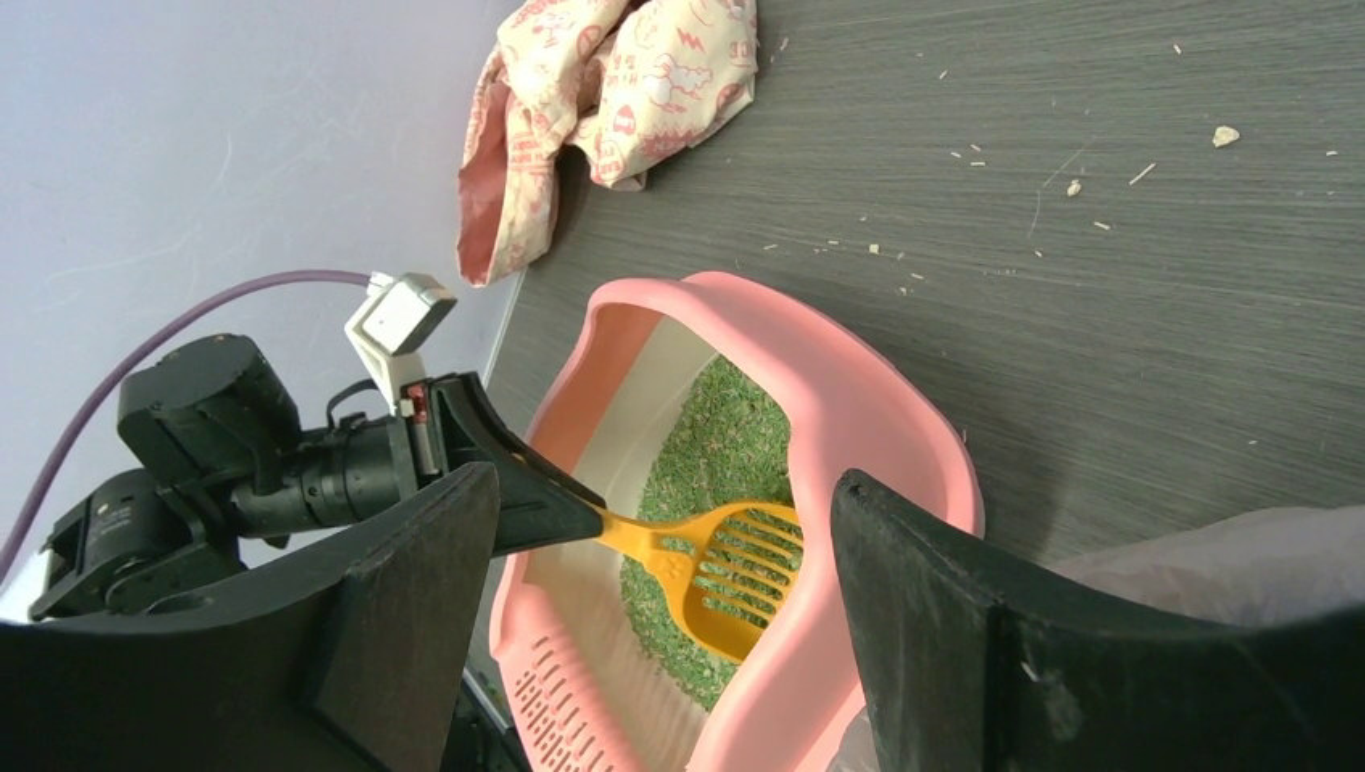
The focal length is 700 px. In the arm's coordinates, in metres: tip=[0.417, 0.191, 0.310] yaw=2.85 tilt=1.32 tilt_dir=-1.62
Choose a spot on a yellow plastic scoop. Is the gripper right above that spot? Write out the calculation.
Yellow plastic scoop: pixel (723, 558)
Spot straight below the gripper: (1068, 572)
Error right in the picture ≈ -0.168 m
Error up in the picture ≈ 0.015 m
Picture right, in the arm's axes = (cos(yaw), sin(yaw)) = (cos(2.85), sin(2.85)) = (-0.958, 0.287)
Picture up, in the arm's axes = (-sin(yaw), cos(yaw)) = (-0.287, -0.958)
Move = error right × picture right + error up × picture up = -0.168 × (-0.958, 0.287) + 0.015 × (-0.287, -0.958) = (0.157, -0.063) m
New position = tip + move = (0.417, 0.191) + (0.157, -0.063) = (0.574, 0.128) m
Length of the move = √(0.157² + (-0.063)²) = 0.169 m
Lined up (within 0.02 m)? 0.169 ≥ 0.02, so no
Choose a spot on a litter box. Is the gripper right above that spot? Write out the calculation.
Litter box: pixel (609, 719)
Spot straight below the gripper: (1068, 572)
Error right in the picture ≈ -0.275 m
Error up in the picture ≈ -0.080 m
Picture right, in the arm's axes = (cos(yaw), sin(yaw)) = (cos(2.85), sin(2.85)) = (-0.958, 0.287)
Picture up, in the arm's axes = (-sin(yaw), cos(yaw)) = (-0.287, -0.958)
Move = error right × picture right + error up × picture up = -0.275 × (-0.958, 0.287) + (-0.080) × (-0.287, -0.958) = (0.286, -0.002) m
New position = tip + move = (0.417, 0.191) + (0.286, -0.002) = (0.703, 0.189) m
Length of the move = √(0.286² + (-0.002)²) = 0.286 m
Lined up (within 0.02 m)? 0.286 ≥ 0.02, so no
